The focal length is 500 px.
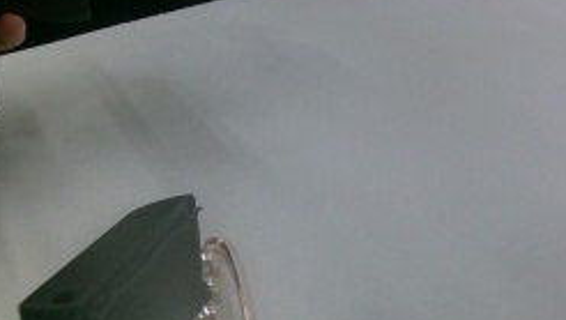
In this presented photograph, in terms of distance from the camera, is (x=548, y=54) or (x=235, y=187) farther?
(x=548, y=54)

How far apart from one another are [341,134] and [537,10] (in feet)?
0.649

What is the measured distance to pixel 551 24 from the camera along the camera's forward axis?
325mm

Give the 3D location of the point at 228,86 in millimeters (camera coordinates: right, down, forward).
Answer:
(-32, -45, 320)

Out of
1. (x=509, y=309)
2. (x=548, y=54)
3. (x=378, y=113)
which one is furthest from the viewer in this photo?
(x=548, y=54)

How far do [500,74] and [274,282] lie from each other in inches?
7.40

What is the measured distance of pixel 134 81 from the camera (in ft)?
1.127

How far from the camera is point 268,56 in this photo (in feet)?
1.129

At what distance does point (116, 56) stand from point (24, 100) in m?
0.066

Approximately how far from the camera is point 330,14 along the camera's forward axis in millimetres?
384

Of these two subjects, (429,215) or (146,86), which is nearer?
(429,215)

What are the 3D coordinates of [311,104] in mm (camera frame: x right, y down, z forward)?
(18, -31, 291)

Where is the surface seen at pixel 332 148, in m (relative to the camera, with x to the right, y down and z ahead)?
(0.026, -0.006, 0.255)

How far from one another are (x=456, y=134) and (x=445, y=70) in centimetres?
6.7

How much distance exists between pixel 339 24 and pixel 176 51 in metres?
0.117

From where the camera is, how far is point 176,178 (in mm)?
257

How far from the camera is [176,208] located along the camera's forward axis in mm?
89

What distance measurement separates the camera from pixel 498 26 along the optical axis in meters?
0.334

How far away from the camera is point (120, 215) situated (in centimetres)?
24.3

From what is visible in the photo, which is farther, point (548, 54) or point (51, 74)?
point (51, 74)

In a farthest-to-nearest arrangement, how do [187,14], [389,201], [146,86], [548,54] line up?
[187,14]
[146,86]
[548,54]
[389,201]

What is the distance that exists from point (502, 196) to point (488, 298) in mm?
55

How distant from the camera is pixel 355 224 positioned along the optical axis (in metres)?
0.212
